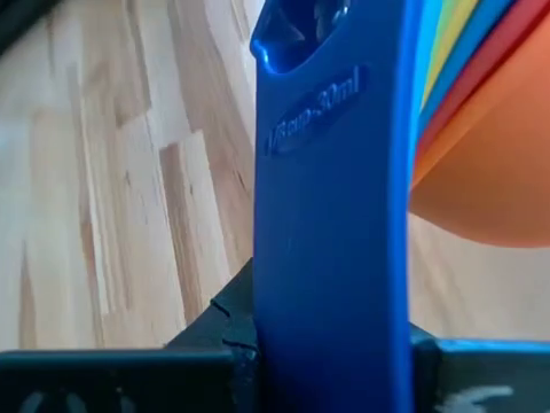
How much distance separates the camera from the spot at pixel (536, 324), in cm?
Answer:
Roughly 17.2 cm.
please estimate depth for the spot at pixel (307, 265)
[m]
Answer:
Roughly 0.062 m.
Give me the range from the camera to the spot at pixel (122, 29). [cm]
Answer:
Roughly 33.0 cm.
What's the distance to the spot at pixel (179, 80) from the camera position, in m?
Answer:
Roughly 0.289 m.
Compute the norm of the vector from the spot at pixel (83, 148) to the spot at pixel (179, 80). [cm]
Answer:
Roughly 12.2 cm.
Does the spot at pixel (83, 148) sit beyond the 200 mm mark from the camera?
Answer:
Yes.
